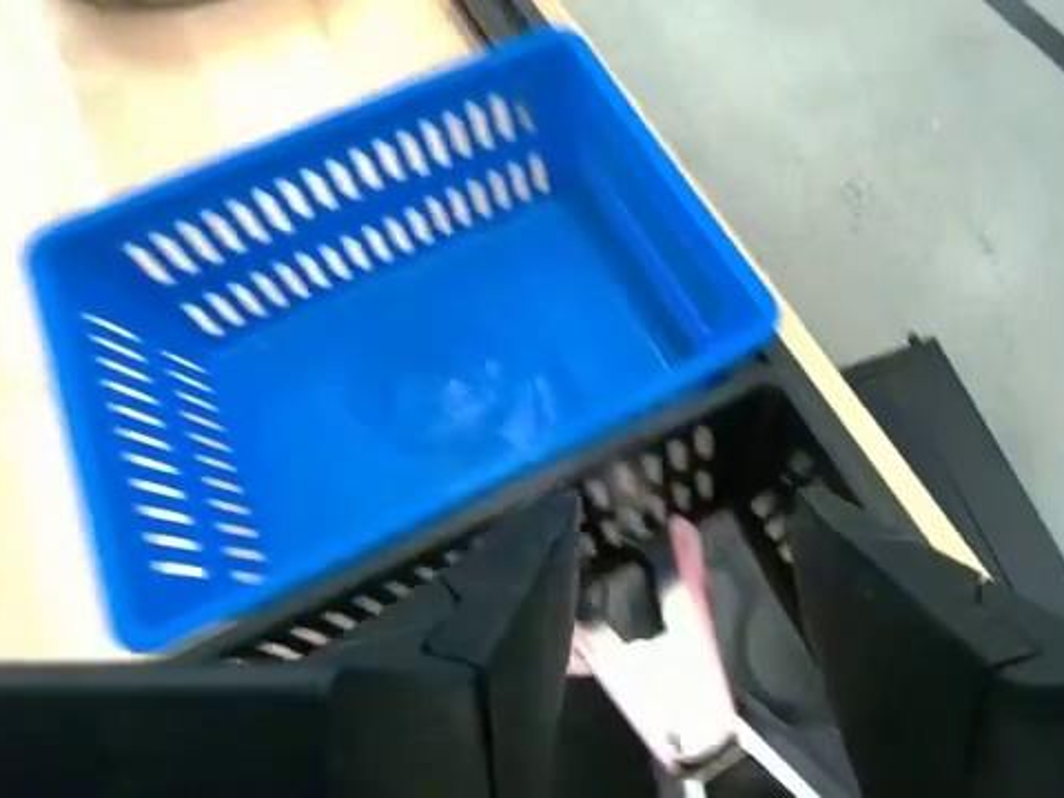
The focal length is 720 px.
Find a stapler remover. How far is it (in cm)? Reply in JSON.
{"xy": [666, 663], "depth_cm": 17.8}
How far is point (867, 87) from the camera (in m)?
1.317
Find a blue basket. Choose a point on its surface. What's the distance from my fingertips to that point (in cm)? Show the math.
Where the fingertips would meet: pixel (694, 522), depth ≈ 10.9 cm
Blue basket: pixel (364, 333), depth ≈ 22.4 cm
Forward = object depth - fingertip depth = 22.4 - 10.9 = 11.5 cm
Right of the fingertips ≈ -9.2 cm
Down from the fingertips ≈ -3.9 cm
Distance = sqrt(forward^2 + right^2 + down^2) = sqrt(11.5^2 + (-9.2)^2 + (-3.9)^2) = 15.2 cm
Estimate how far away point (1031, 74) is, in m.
1.328
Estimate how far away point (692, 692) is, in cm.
17.7
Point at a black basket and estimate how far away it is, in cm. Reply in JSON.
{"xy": [683, 464], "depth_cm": 17.1}
